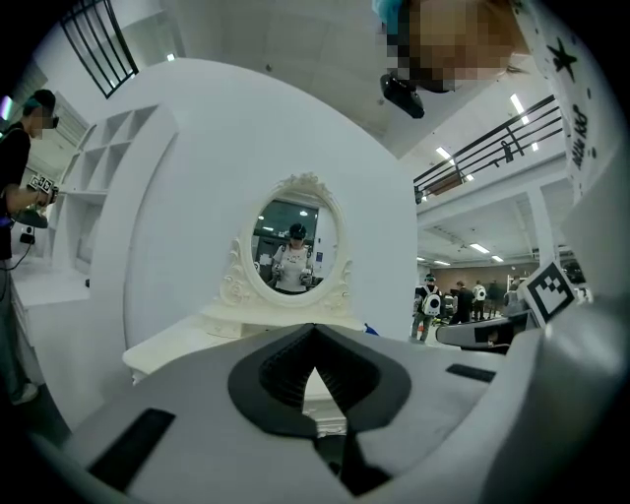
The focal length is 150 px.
**Question:** Estimate the camera's range to the spot at pixel (241, 143). Use centimetres.
**Answer:** 74.6

**Question:** Taking depth into account, what's the distance between the spot at pixel (391, 127) and the spot at pixel (265, 157)? Use centimetres.
**Answer:** 611.6

**Question:** What's the camera depth reading for the spot at pixel (391, 127)? Use centimetres.
**Answer:** 415.3

**Question:** Estimate depth: the spot at pixel (265, 157). Use centimetres.
**Answer:** 77.3

